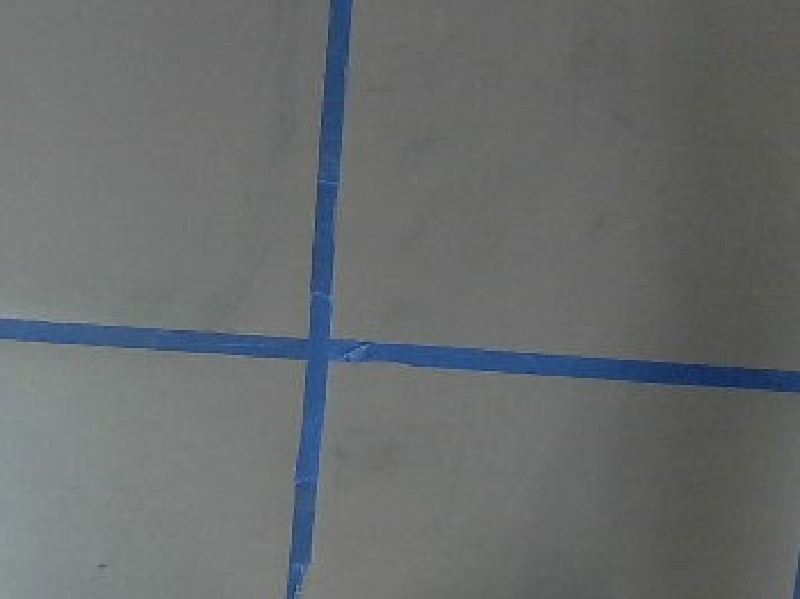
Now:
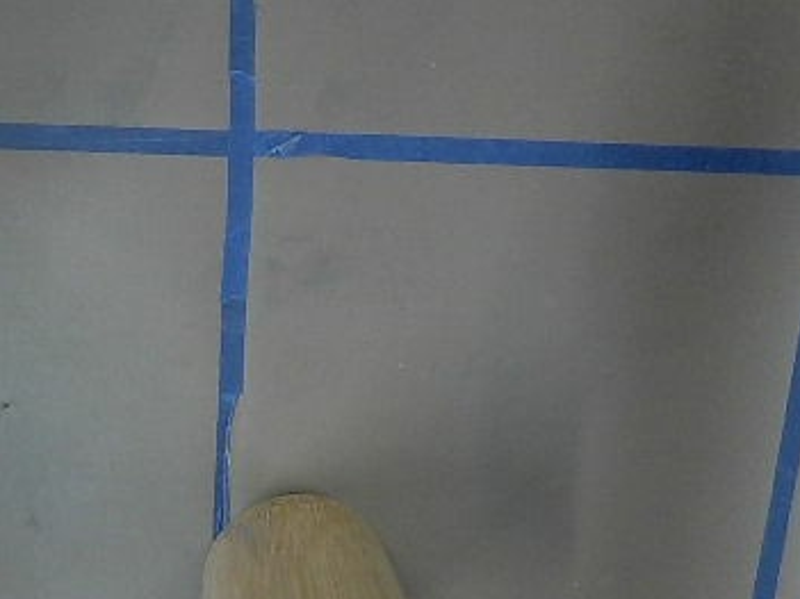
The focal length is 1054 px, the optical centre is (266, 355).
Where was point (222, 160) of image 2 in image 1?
[301, 363]
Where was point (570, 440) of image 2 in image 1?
out of view
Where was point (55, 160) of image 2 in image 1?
[162, 358]
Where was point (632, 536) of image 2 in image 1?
out of view
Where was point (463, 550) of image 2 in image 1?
out of view
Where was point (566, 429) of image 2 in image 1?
out of view
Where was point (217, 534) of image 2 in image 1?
out of view
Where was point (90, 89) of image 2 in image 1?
[194, 301]
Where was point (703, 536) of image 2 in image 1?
out of view
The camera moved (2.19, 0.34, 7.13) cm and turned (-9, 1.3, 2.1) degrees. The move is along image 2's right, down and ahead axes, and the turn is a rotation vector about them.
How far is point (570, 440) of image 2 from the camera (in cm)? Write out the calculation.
Match in image 1: out of view, so can't triangulate
Depth ≈ 44.6 cm
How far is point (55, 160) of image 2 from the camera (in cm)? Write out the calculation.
Match in image 1: (162, 358)
Lens distortion: small
Corrected for the turn = (162, 358) rotated by (9, -1.3, -2.1) degrees = (134, 195)
Parallax in x = 134 - 55 = 79 px
Pixels from centre = 134 - 266 = -132 px
Depth = (focal length · move right - pixels from centre · move ahead) / parallax = (1054 · 2.19 - (-132) · 7.13) / 79 = (2308.26 - (-941.16)) / 79 = 3249.42 / 79 = 41.1 cm
